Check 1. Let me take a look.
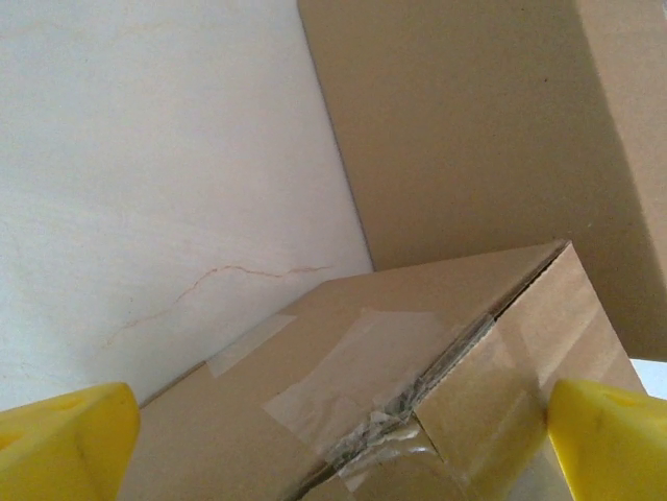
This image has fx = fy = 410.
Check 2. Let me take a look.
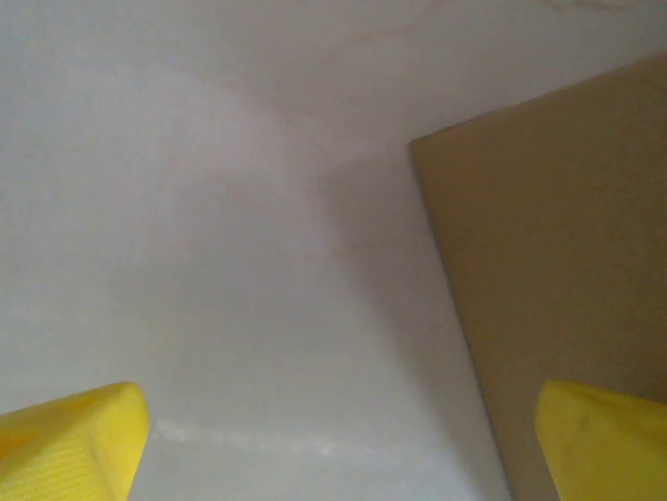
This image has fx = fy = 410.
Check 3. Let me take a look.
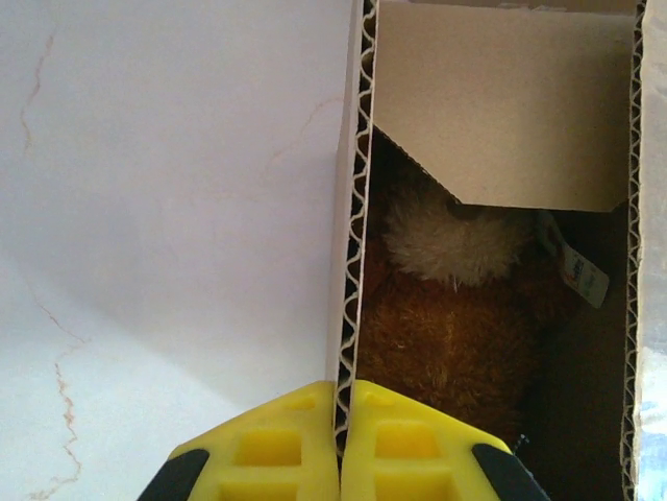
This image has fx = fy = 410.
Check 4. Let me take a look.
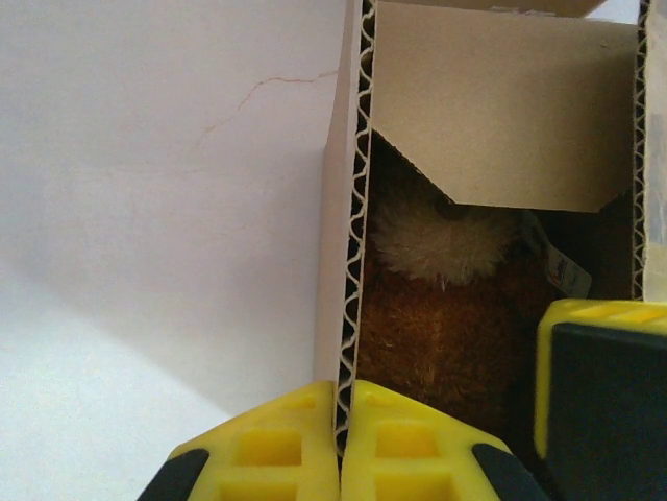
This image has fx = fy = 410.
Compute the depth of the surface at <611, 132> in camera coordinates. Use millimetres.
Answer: 132
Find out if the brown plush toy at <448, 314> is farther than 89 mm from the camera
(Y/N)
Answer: Y
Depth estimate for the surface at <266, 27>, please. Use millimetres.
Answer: 296
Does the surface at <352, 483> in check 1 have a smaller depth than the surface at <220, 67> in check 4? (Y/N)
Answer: Y
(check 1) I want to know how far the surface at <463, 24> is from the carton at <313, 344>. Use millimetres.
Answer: 140
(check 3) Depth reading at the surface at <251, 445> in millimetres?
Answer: 69
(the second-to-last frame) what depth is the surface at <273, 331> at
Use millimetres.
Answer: 302
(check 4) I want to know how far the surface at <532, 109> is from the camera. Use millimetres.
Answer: 134
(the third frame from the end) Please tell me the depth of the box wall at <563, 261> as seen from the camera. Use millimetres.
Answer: 101
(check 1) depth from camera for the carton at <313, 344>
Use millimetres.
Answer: 144
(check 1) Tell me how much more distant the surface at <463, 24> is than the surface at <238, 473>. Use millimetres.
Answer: 75
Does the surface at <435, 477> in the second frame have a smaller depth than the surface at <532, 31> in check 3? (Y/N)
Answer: N
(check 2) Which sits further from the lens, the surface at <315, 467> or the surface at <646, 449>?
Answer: surface at <315, 467>
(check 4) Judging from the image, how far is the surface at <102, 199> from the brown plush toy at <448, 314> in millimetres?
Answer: 230
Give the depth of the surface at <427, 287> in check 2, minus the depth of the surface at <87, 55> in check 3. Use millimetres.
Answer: -154
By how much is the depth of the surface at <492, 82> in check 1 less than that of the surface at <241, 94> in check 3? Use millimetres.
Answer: 151
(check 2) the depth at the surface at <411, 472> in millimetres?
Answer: 162
